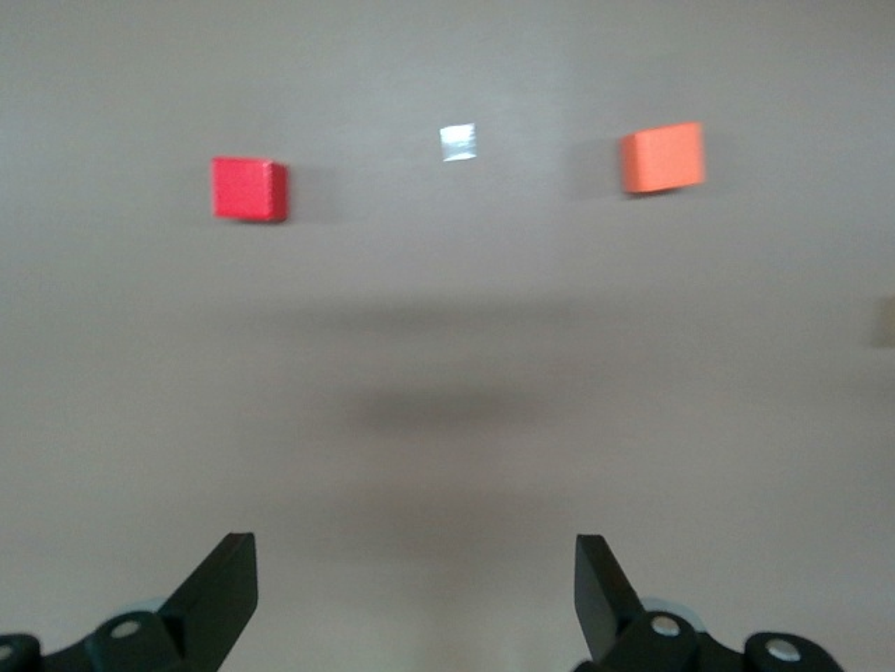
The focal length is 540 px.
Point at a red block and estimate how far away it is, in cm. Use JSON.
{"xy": [249, 188], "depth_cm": 45.3}
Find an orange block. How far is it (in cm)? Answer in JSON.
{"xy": [663, 157], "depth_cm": 44.5}
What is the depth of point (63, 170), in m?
0.49
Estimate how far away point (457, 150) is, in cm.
48.8
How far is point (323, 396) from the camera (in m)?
0.55
